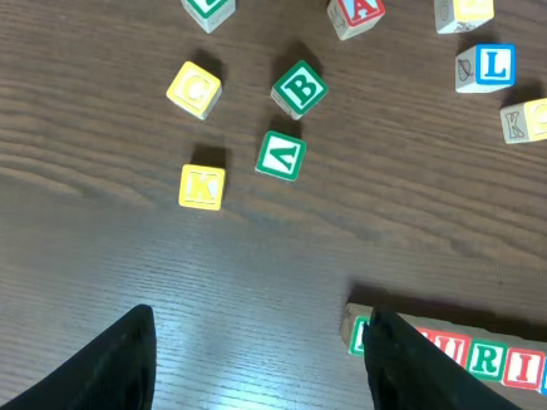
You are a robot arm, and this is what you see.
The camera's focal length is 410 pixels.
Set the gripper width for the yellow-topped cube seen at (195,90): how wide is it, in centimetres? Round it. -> About 3 cm across.
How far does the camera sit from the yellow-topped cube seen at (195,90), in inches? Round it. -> 12 in from the camera.
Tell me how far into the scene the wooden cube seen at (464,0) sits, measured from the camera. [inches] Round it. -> Approximately 12 in.
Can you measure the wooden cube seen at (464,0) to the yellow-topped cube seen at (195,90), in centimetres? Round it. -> I get 21 cm.
